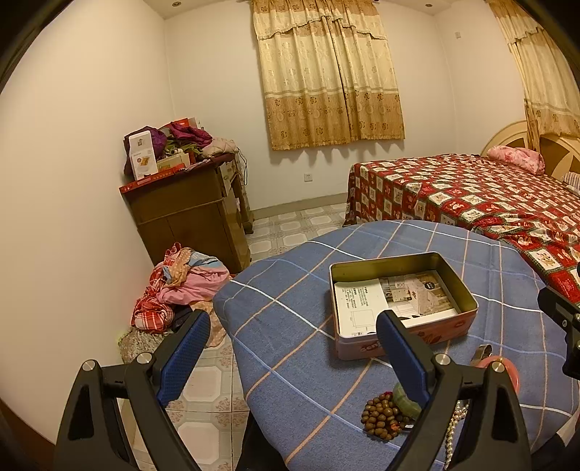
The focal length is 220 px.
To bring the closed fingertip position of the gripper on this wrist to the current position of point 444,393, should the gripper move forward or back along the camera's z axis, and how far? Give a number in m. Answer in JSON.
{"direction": "back", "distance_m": 0.084}

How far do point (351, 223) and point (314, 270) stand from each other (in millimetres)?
1443

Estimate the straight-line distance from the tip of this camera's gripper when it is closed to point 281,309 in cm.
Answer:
21.5

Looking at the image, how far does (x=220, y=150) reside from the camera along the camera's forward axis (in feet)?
4.591

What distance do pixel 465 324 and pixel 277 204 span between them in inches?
90.72

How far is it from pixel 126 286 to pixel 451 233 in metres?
1.344

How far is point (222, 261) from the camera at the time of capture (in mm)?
1301

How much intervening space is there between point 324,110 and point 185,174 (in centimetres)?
158.3

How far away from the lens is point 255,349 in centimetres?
27.5

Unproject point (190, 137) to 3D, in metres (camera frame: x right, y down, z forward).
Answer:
(-0.687, -0.758, 1.264)

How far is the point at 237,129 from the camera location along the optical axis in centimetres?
195.0

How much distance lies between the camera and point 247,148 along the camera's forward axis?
2.061m

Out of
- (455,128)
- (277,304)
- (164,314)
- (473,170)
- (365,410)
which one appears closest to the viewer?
(365,410)

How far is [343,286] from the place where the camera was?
1.202 feet

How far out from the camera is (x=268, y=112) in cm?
185.3

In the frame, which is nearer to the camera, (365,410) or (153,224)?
(365,410)

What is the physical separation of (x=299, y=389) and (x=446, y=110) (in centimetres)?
329.4

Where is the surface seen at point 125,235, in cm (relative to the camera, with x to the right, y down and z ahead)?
(-91.1, -7.8, 97.4)

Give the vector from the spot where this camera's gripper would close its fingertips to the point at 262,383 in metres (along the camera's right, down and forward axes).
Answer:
(-0.035, 0.123, 0.097)

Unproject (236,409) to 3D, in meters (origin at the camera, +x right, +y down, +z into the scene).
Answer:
(-0.227, 0.653, 0.720)

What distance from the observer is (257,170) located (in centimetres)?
219.4

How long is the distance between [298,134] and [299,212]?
2.768 feet

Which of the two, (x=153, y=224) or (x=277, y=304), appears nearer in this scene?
(x=277, y=304)

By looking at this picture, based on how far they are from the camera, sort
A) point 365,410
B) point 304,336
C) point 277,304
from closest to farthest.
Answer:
point 365,410 < point 304,336 < point 277,304

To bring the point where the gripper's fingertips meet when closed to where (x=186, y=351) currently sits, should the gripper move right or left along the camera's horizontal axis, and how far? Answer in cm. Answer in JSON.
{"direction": "left", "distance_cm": 4.4}

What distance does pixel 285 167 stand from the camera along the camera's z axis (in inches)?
87.41

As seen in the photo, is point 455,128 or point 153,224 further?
point 455,128
